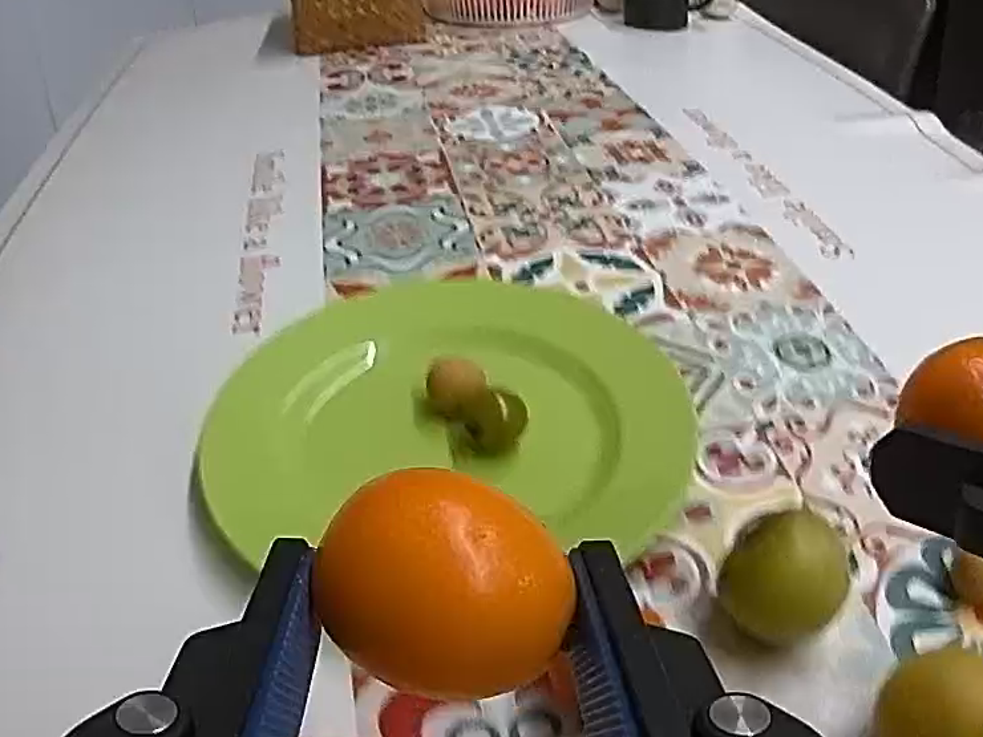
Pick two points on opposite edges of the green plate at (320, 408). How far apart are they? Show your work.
Actual span ≈ 22.3 cm
Edge pixels: (204, 427), (695, 415)
Span in the image = √((695 − 204)² + (427 − 415)²) = 491 px
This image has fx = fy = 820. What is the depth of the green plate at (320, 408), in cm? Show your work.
Distance from the camera = focal length × actual span ÷ span in the image = 820 × 22.3 ÷ 491 = 37.2 cm
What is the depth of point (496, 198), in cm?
57.5
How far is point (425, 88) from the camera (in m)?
0.788
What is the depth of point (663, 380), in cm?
37.0
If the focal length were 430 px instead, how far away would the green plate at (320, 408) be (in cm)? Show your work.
Distance from the camera = focal length × actual span ÷ span in the image = 430 × 22.3 ÷ 491 = 19.5 cm
